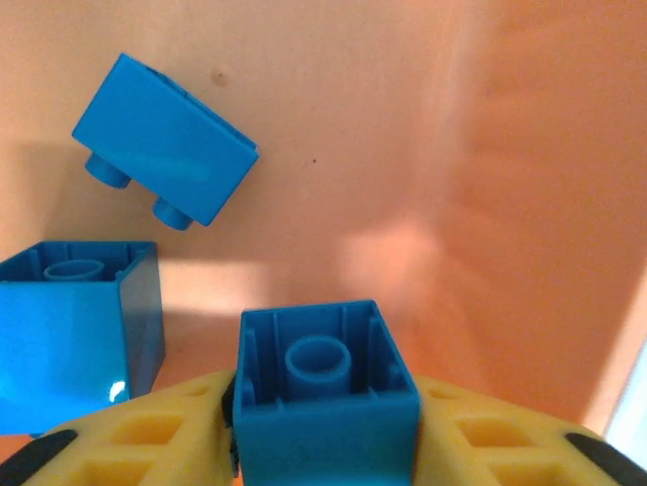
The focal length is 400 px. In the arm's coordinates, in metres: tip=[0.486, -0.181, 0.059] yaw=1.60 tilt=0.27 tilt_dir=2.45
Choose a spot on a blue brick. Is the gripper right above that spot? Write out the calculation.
Blue brick: pixel (317, 385)
Spot straight below the gripper: (320, 391)
Offset right in the picture ≈ -0.003 m
Offset up in the picture ≈ 0.011 m
Picture right, in the arm's axes = (cos(yaw), sin(yaw)) = (cos(1.60), sin(1.60)) = (-0.029, 1.000)
Picture up, in the arm's axes = (-sin(yaw), cos(yaw)) = (-1.000, -0.029)
Move = offset right × picture right + offset up × picture up = -0.003 × (-0.029, 1.000) + 0.011 × (-1.000, -0.029) = (-0.011, -0.003) m
Goal = tip + move = (0.486, -0.181) + (-0.011, -0.003) = (0.475, -0.184) m
Distance to move = √((-0.011)² + (-0.003)²) = 0.011 m
Lined up (within 0.02 m)? 0.011 < 0.02, so yes
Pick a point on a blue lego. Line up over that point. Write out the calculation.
Blue lego: pixel (149, 134)
Spot straight below the gripper: (320, 391)
Offset right in the picture ≈ -0.033 m
Offset up in the picture ≈ 0.058 m
Picture right, in the arm's axes = (cos(yaw), sin(yaw)) = (cos(1.60), sin(1.60)) = (-0.029, 1.000)
Picture up, in the arm's axes = (-sin(yaw), cos(yaw)) = (-1.000, -0.029)
Move = offset right × picture right + offset up × picture up = -0.033 × (-0.029, 1.000) + 0.058 × (-1.000, -0.029) = (-0.057, -0.035) m
Goal = tip + move = (0.486, -0.181) + (-0.057, -0.035) = (0.429, -0.216) m
Distance to move = √((-0.057)² + (-0.035)²) = 0.067 m
Already lined up (within 0.02 m)? 0.067 ≥ 0.02, so no
